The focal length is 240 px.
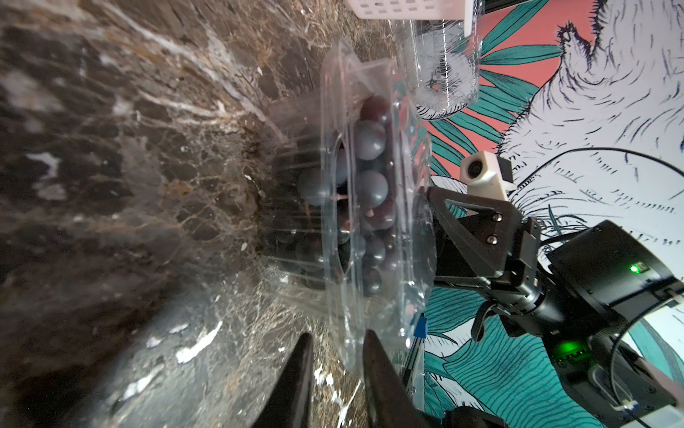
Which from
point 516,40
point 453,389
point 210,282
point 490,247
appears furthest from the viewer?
point 453,389

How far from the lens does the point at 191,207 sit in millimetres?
101

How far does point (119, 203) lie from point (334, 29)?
0.686 feet

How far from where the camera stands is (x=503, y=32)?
0.560 meters

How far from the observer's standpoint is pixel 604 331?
0.674ft

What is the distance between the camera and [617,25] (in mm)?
474

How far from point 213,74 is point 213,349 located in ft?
0.387

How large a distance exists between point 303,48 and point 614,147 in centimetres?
65.9

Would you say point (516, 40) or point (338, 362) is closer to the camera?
point (338, 362)

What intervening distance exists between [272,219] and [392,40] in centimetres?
37.7

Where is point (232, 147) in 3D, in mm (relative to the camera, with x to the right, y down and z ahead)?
(-51, -28, 119)

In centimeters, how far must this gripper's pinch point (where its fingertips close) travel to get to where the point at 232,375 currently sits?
6.2

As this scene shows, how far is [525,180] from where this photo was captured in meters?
0.550

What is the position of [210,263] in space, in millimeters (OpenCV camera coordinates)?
(-57, 23, 108)

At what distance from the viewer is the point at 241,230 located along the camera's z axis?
0.123 m

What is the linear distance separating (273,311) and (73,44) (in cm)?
13.3

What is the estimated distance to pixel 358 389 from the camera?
261 mm

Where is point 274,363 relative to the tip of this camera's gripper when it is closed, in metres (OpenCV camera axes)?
(-0.037, 0.037, 0.049)

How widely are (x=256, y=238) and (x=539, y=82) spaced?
69.6cm

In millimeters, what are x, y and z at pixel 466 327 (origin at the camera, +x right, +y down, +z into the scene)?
(337, 291, 620)

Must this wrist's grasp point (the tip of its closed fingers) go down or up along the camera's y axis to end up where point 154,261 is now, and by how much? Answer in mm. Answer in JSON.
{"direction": "up", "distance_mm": 32}

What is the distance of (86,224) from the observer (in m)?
0.073

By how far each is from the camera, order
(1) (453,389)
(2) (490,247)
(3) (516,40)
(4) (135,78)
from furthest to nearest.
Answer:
(1) (453,389)
(3) (516,40)
(2) (490,247)
(4) (135,78)

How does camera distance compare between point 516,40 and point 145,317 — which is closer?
point 145,317

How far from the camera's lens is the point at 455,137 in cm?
61.6

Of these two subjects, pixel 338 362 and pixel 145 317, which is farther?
pixel 338 362

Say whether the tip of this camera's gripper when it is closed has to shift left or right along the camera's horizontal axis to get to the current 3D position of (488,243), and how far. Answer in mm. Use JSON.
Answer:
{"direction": "right", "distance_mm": 120}
